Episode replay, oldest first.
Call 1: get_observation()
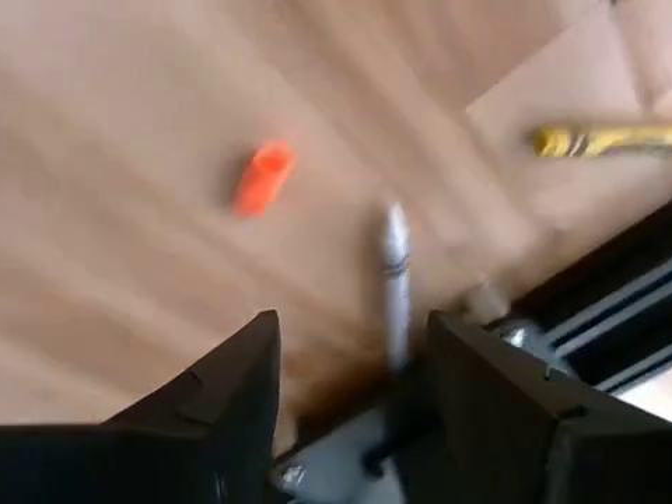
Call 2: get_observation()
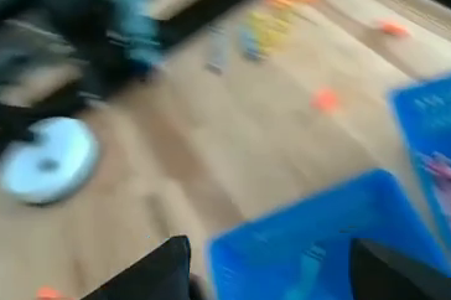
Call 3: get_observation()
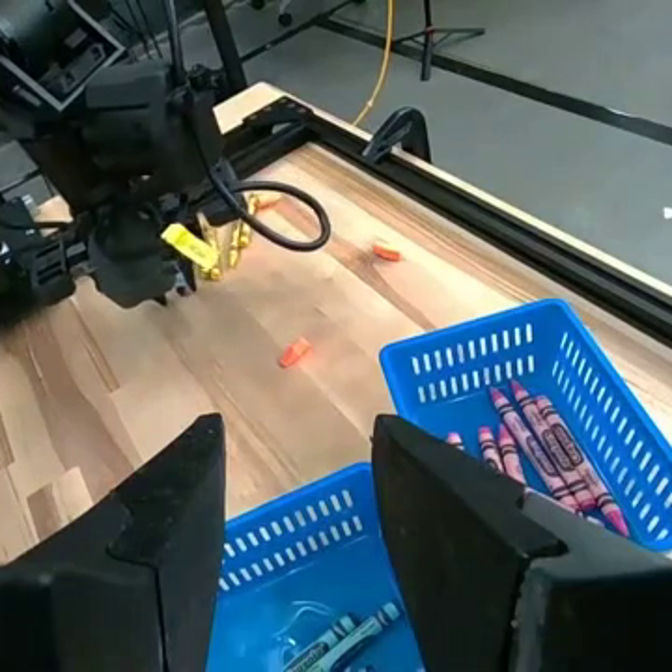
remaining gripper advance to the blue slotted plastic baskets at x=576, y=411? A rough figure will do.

22 centimeters

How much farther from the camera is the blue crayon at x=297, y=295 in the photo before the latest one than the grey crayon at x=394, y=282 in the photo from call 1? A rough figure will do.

16 centimeters

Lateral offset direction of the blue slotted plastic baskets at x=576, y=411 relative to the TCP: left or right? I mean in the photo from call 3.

right

